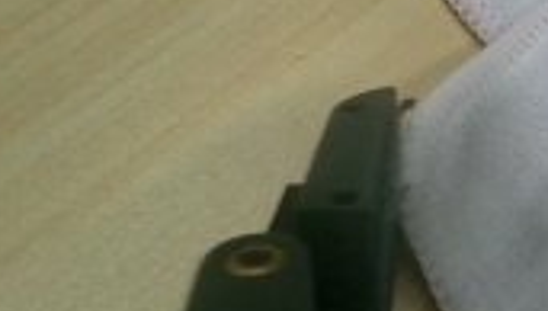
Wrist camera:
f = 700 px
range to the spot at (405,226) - 98 mm.
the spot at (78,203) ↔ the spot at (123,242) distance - 9 mm.
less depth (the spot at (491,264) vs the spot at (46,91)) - The spot at (491,264).
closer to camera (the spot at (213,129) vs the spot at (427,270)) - The spot at (427,270).
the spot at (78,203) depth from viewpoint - 118 mm.
